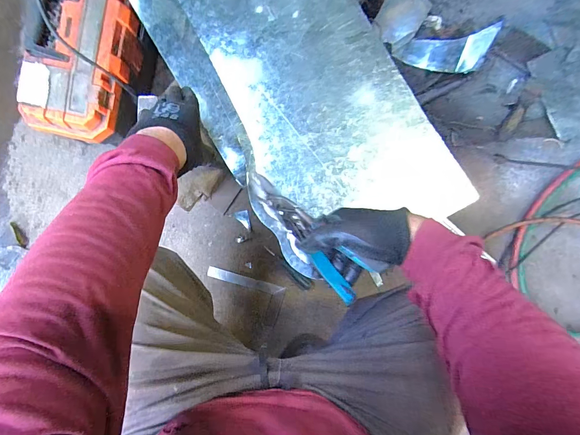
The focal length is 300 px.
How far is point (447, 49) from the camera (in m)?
0.646
